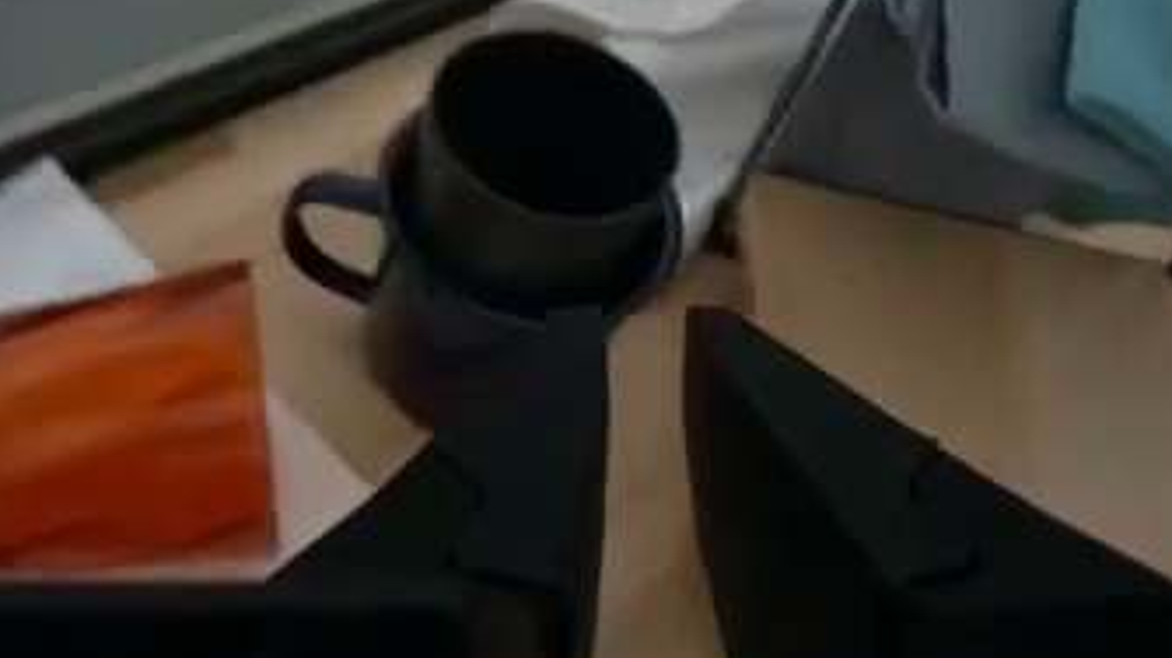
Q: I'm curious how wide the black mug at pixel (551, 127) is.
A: around 7.8 cm
